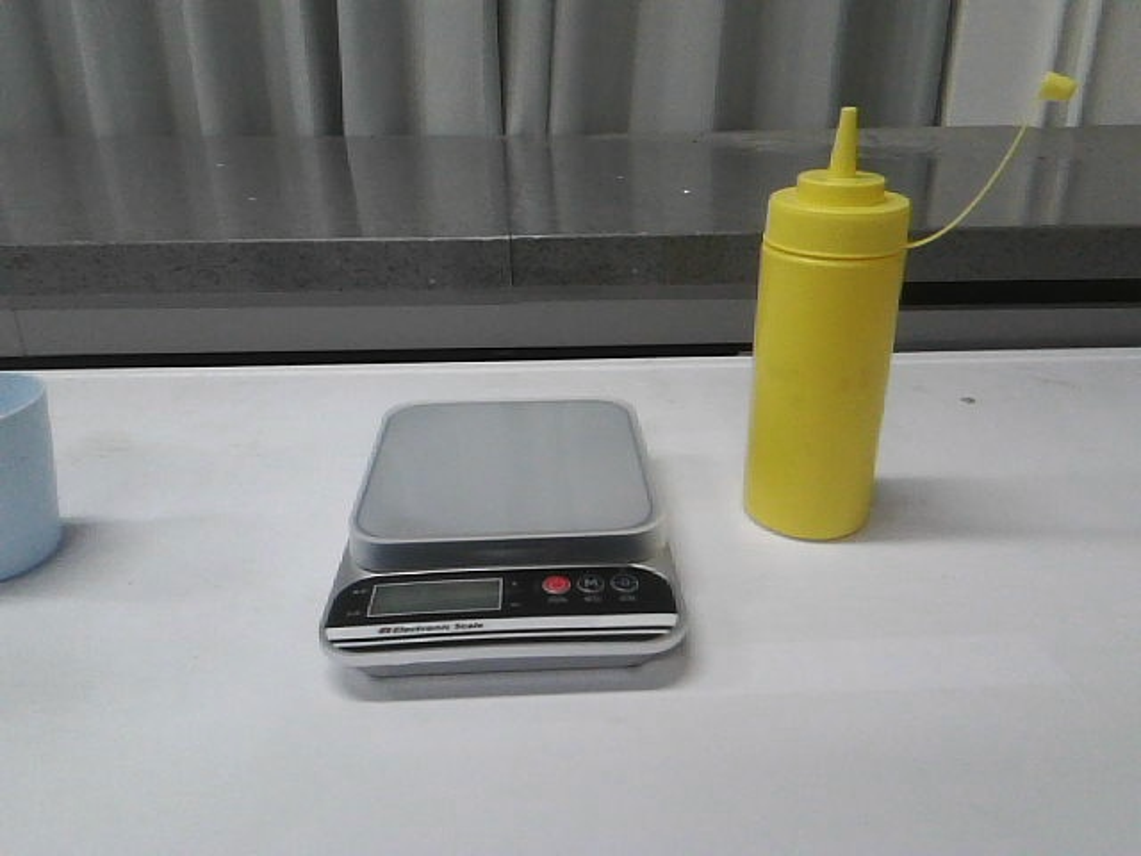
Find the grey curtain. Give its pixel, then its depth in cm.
(70, 68), 126.7 cm
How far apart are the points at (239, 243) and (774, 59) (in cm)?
90.4
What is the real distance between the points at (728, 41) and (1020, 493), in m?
0.904
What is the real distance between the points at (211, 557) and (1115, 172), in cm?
129.8
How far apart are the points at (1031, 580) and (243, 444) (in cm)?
43.6
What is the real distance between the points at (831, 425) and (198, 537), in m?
0.316
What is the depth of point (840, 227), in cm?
37.5
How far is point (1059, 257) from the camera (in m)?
0.633
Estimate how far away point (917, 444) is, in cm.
52.7
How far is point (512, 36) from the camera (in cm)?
118.1
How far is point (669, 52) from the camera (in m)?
1.211
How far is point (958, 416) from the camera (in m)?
0.560
